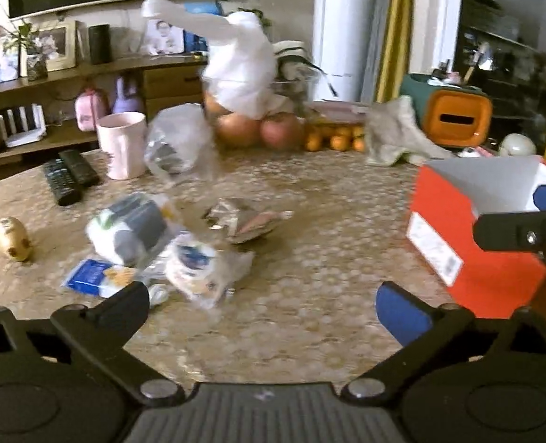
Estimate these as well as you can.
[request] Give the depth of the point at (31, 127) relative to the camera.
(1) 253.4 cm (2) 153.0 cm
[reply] 2
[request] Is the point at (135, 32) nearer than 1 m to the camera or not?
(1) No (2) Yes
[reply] 1
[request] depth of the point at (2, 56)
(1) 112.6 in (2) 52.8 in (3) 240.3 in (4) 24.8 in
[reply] 2
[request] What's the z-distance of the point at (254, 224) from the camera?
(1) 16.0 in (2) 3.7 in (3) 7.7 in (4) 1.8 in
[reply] 1
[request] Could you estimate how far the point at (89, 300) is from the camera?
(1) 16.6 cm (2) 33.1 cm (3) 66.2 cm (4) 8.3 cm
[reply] 2
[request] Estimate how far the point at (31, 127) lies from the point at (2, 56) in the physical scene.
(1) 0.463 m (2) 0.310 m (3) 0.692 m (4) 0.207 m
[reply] 1
